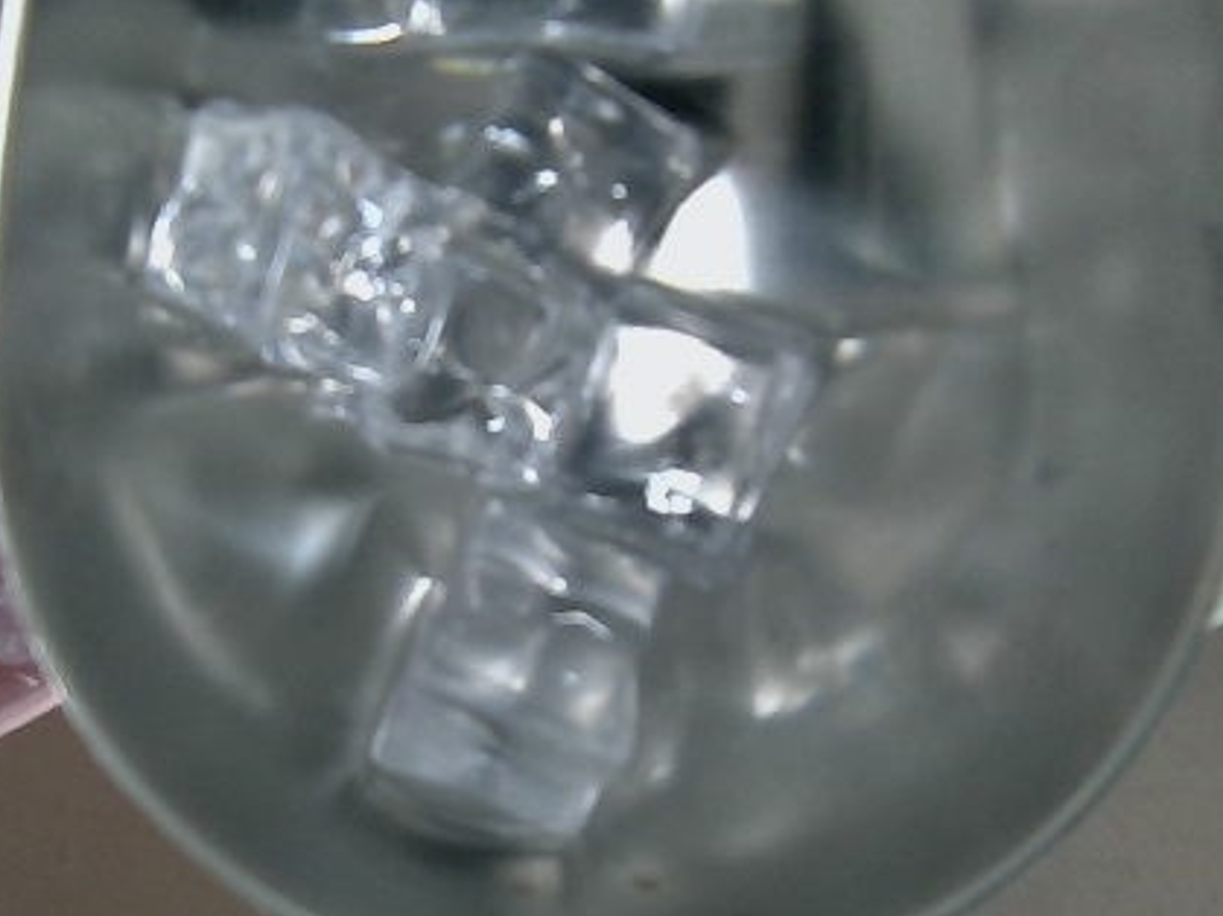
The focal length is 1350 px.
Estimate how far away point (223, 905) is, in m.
0.329
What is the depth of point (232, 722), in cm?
12.0
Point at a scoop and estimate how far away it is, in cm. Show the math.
Pixel: (220, 640)
Edge pixels: (42, 641), (1195, 641)
Size in the image = 1195 - 42 = 1153 px
True size ~ 9.8 cm
Distance = focal length * true size / size in the image = 1350 * 9.8 / 1153 = 11.5 cm
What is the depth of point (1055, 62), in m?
0.161
